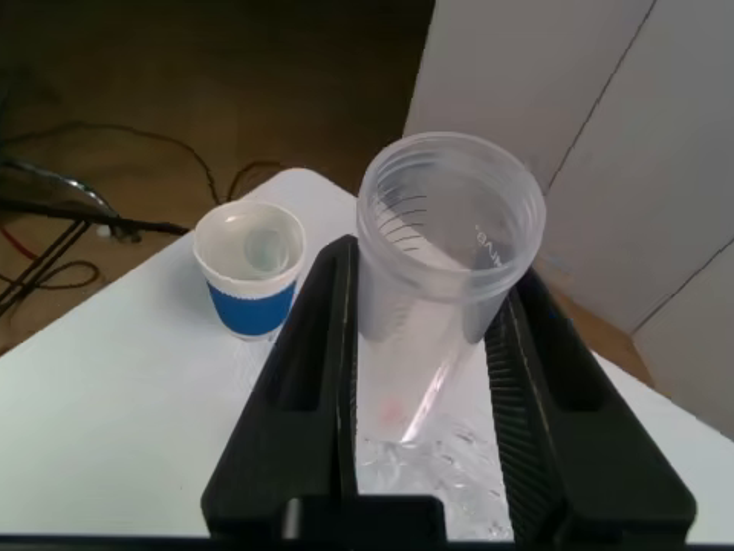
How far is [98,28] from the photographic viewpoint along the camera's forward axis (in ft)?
6.685

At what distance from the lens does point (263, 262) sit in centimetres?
33.7

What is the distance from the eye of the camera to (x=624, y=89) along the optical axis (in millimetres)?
1017

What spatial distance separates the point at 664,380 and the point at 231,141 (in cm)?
149.8

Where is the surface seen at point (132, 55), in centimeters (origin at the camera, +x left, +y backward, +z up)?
(93.2, -195.1, 87.1)

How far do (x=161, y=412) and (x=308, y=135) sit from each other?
1.557 m

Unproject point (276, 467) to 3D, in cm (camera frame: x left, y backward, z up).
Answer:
(1.3, -6.9, -2.7)

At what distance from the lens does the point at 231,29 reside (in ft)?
7.075

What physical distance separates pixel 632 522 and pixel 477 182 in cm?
6.7

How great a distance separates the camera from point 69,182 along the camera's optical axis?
1.277 m

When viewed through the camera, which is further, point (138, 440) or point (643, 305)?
point (643, 305)

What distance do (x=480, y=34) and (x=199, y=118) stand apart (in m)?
1.146

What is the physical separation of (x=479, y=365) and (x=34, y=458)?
32.7 cm

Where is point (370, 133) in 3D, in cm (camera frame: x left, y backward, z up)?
(-1.5, -183.5, 52.5)

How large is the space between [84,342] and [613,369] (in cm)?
43.5

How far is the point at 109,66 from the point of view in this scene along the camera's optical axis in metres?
1.890

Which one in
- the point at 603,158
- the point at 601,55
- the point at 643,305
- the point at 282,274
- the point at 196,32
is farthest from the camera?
the point at 196,32

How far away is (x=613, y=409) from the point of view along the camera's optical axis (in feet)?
0.258

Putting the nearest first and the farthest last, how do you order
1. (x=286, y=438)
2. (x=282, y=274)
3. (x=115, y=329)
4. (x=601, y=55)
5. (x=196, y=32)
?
(x=286, y=438)
(x=282, y=274)
(x=115, y=329)
(x=601, y=55)
(x=196, y=32)

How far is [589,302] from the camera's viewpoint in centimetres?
136.8

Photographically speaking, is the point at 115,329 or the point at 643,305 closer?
the point at 115,329

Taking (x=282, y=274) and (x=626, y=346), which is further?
(x=626, y=346)

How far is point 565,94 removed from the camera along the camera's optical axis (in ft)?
3.502
